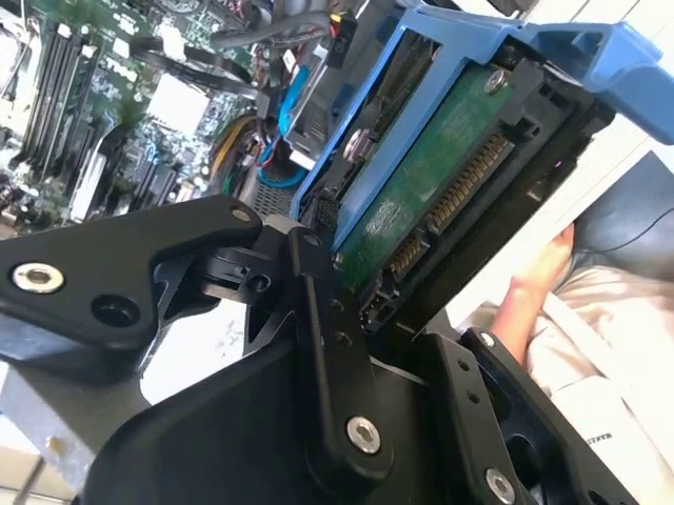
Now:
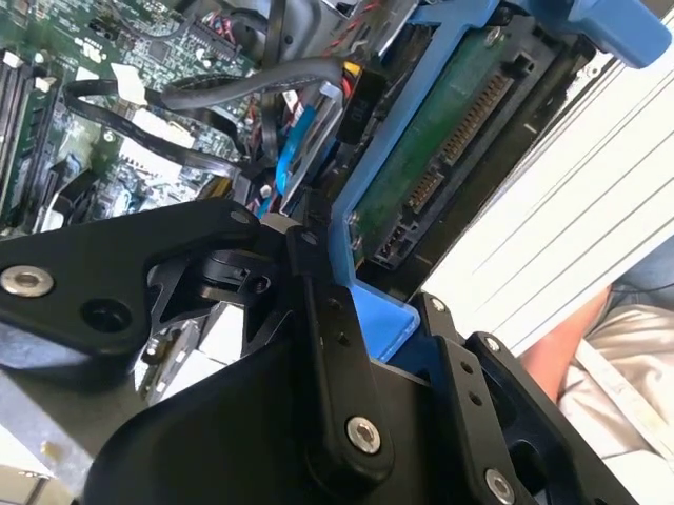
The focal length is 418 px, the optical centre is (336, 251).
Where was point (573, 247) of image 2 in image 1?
hidden
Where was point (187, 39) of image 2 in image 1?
[205, 15]
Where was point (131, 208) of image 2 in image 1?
[155, 159]
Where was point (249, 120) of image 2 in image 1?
[254, 83]
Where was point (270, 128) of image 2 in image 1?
[275, 79]
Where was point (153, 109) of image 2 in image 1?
[177, 73]
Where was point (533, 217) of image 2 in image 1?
hidden
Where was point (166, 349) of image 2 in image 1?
hidden
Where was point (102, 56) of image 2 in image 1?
[135, 29]
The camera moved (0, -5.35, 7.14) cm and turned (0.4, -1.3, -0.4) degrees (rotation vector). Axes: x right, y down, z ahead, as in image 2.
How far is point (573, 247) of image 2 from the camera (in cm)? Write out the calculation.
Match in image 1: hidden, so can't triangulate
Depth by eye ≈ 40.9 cm
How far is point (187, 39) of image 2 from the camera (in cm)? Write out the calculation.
Match in image 1: (205, 15)
Lens distortion: small
With the camera's turn undone = (205, 15) rotated by (-0.4, 1.3, 0.4) degrees = (217, 20)
Parallax in x = 217 − 187 = 30 px
Pixels from centre = 217 − 336 = -119 px
Depth = (focal length × move right − pixels from centre × move ahead) / parallax = (418 × 0 − (-119) × 7.14) / 30 = (0 − (-849.66)) / 30 = 849.66 / 30 = 28.3 cm
